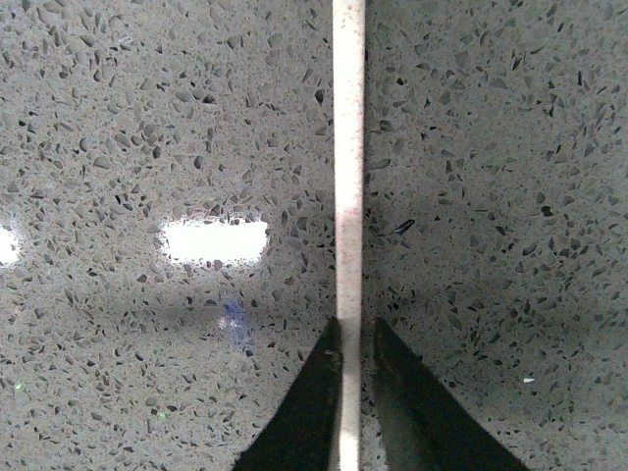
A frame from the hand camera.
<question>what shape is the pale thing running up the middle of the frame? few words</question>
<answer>long, thin and straight</answer>
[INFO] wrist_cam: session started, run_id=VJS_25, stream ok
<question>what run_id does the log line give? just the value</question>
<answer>VJS_25</answer>
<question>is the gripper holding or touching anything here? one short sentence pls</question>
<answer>It doesn't clearly hold anything; its fingertips are on either side of a pale strip, but contact can't be confirmed.</answer>
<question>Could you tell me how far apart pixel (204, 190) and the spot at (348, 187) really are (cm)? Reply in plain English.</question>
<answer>The 3D distance between pixel (204, 190) and the spot at (348, 187) comes to 3.5 cm.</answer>
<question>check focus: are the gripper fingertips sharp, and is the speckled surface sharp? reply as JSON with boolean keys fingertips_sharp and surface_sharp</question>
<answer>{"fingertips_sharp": false, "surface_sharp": true}</answer>
